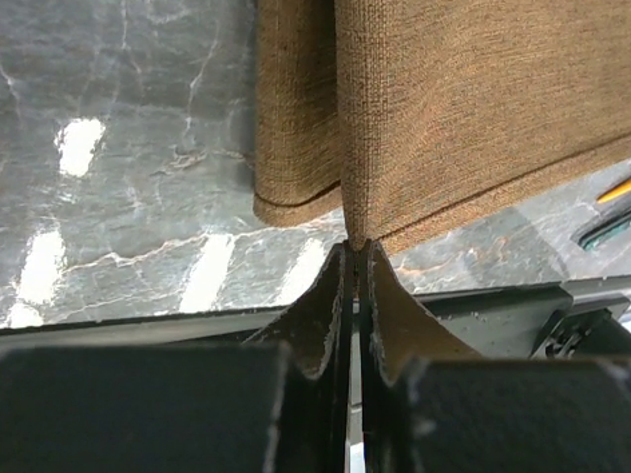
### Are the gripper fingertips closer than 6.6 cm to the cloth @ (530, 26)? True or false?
false

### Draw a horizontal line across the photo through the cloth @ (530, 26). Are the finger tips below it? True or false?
true

